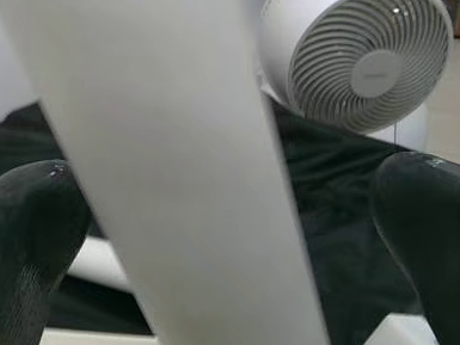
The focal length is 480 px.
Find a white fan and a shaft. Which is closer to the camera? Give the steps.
White fan: pixel (357, 45), depth ~ 66.3 cm
Shaft: pixel (161, 153), depth ~ 7.4 cm
Compare the depths: 7.4 < 66.3
Answer: shaft
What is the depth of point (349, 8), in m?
0.644
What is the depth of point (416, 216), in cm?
8.5
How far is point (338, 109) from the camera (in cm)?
71.0
